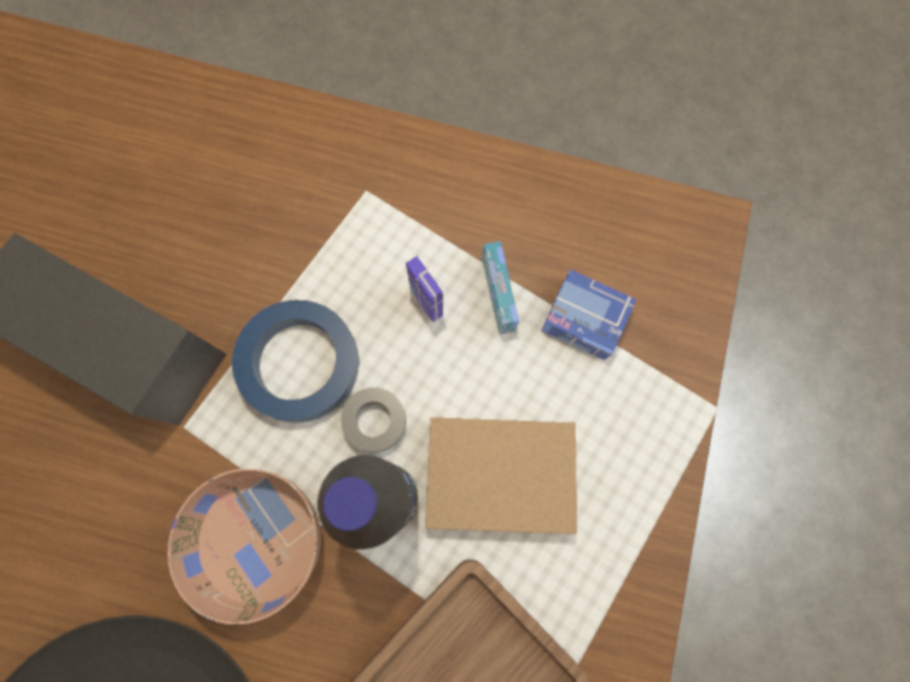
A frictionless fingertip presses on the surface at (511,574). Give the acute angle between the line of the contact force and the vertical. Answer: 0 deg
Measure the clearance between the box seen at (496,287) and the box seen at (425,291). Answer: 0.049 m
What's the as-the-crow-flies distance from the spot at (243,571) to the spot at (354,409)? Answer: 0.166 m
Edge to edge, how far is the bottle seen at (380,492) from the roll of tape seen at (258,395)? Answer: 0.061 m
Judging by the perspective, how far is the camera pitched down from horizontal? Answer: 76 deg
